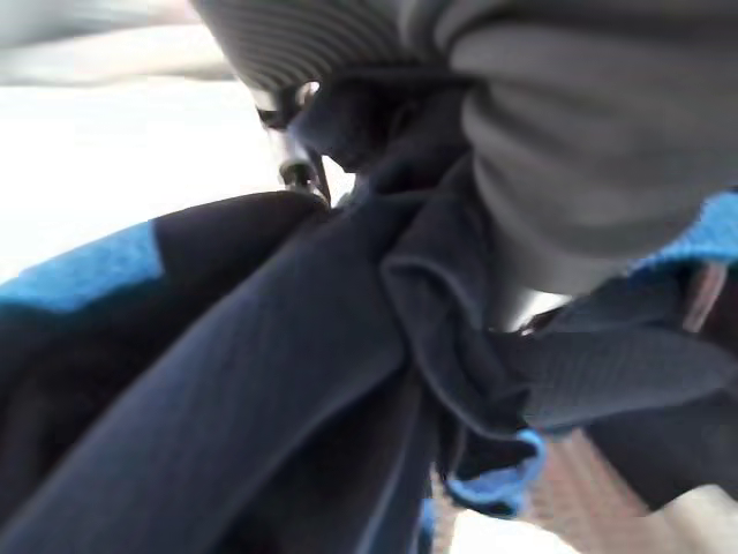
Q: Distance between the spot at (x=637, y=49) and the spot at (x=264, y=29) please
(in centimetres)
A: 6.0
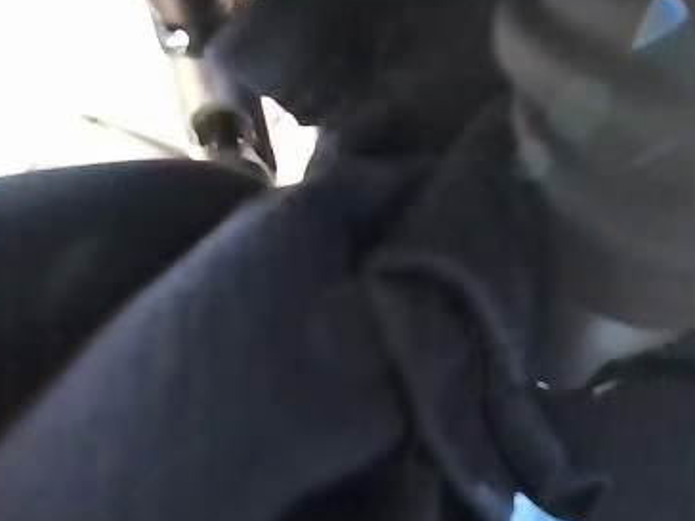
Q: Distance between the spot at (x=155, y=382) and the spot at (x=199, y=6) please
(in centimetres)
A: 6.7
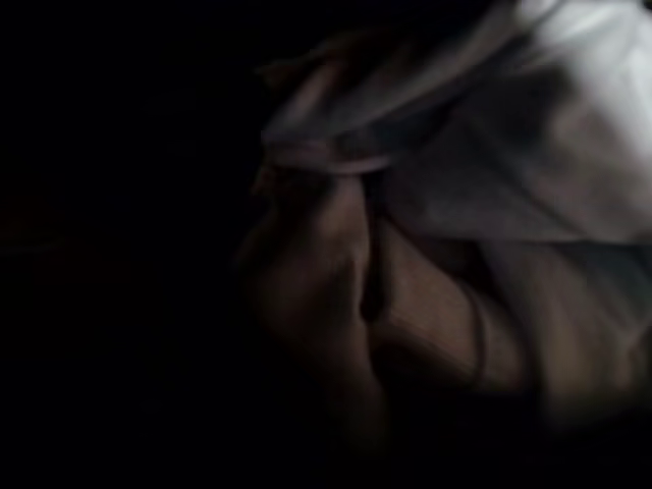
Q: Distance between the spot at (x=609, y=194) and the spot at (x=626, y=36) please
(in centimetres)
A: 4.1
